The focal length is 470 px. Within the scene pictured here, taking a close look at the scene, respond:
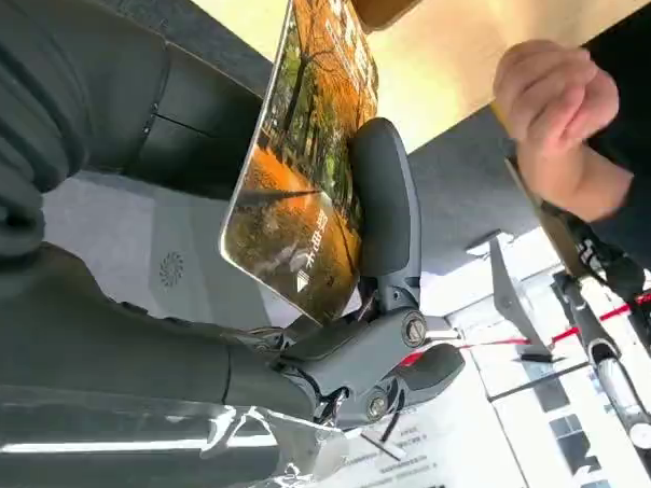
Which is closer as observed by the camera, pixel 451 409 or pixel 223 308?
pixel 223 308

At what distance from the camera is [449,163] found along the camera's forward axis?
2252 millimetres

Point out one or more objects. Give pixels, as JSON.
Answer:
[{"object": "card", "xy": [306, 166]}]

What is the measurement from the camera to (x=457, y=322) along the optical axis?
5626 mm

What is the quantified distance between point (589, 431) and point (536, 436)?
0.56 m

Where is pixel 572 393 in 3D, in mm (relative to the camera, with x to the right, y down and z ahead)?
(2708, 1644, 4856)

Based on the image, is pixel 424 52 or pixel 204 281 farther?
pixel 204 281

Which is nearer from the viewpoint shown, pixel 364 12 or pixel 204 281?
pixel 364 12

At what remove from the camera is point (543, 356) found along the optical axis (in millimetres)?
3049

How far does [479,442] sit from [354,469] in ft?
4.59

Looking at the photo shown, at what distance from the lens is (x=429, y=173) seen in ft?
7.54

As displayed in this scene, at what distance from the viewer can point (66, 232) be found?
1.80 meters

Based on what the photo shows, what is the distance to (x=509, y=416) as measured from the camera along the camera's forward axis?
17.029 ft

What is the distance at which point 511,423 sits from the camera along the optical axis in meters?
5.16

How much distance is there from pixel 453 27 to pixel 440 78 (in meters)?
0.07

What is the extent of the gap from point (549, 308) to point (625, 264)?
13.007ft

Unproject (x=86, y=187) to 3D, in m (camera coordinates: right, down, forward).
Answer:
(-0.790, -0.187, 1.623)

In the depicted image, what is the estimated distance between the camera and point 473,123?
2.00 meters
